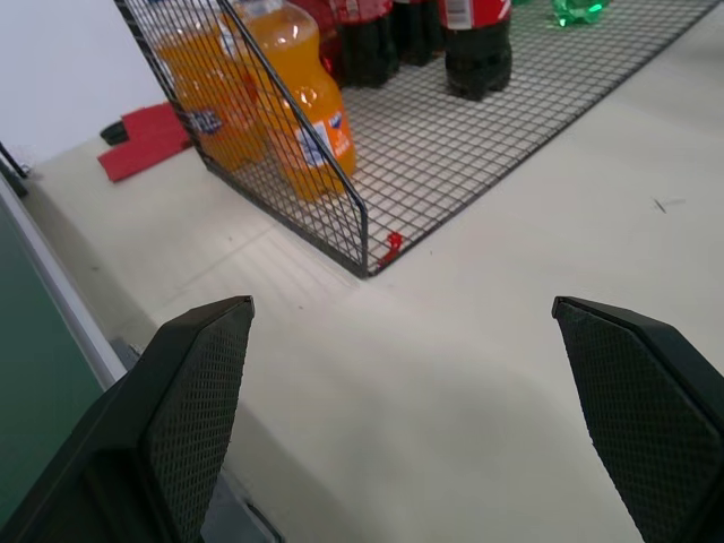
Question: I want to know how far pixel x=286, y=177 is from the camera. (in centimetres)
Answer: Approx. 33.9 cm.

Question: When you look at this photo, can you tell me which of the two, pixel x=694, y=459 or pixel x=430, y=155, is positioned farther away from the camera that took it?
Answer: Pixel x=430, y=155.

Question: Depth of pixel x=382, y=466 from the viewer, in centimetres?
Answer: Approx. 19.5 cm.

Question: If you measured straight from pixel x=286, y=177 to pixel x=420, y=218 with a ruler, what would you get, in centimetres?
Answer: Approx. 10.8 cm.

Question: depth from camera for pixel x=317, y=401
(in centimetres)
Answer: Approx. 22.7 cm.

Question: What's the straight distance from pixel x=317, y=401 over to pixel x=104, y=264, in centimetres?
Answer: Approx. 24.5 cm.

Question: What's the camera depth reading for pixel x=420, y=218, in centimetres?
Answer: Approx. 30.7 cm.

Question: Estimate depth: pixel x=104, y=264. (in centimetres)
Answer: Approx. 36.6 cm.

